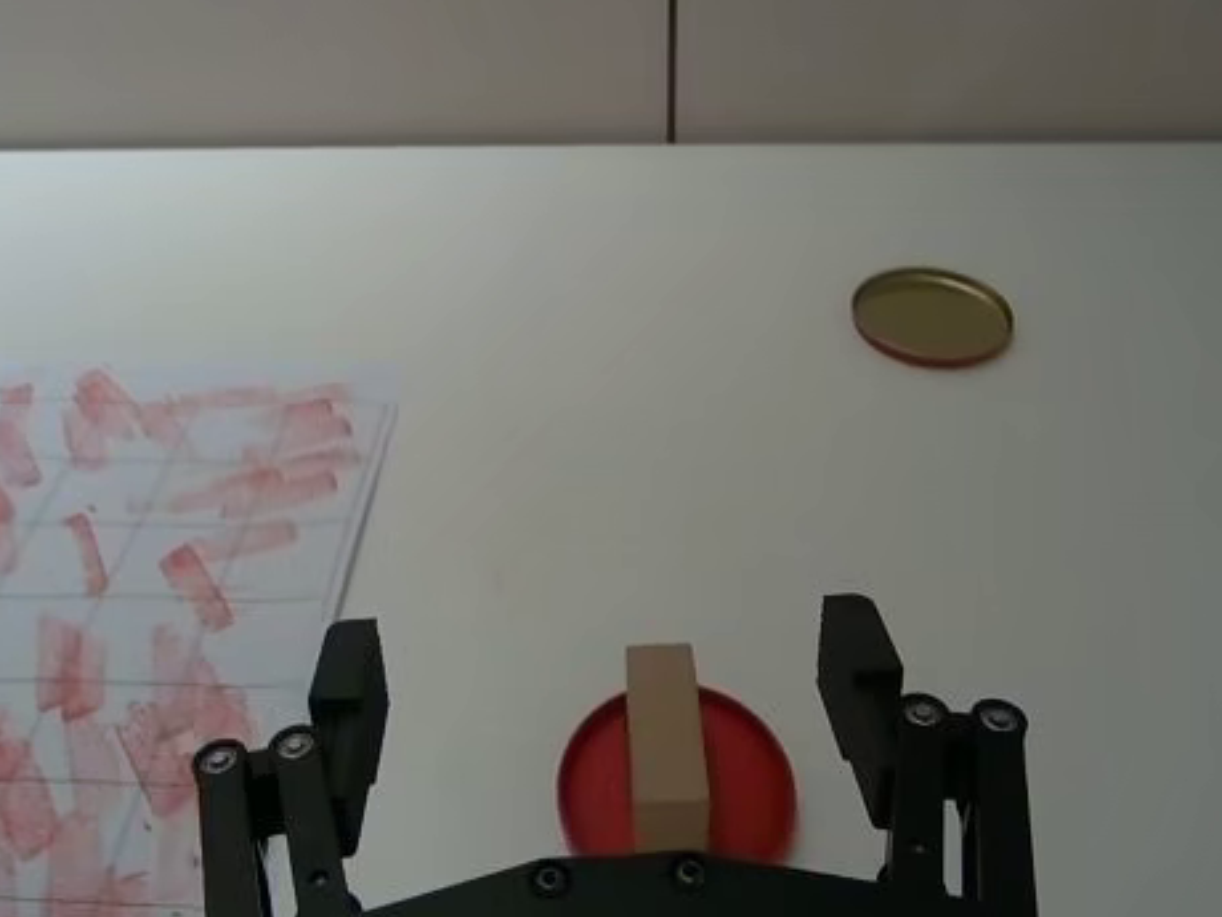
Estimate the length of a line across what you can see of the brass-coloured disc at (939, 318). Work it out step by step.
Physical size: about 6.9 cm
Edges: (855, 309), (1013, 326)
Apparent size = sqrt((1013 - 855)^2 + (326 - 309)^2) = 159 px
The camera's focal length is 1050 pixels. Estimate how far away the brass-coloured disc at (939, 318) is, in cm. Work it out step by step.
Distance = focal length * physical size / apparent size = 1050 * 6.9 / 159 = 45.6 cm
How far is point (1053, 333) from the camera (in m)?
0.46
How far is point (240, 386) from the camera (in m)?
0.44
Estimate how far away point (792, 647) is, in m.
0.35
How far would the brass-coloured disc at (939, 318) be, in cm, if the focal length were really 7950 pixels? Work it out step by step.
Distance = focal length * physical size / apparent size = 7950 * 6.9 / 159 = 345.0 cm
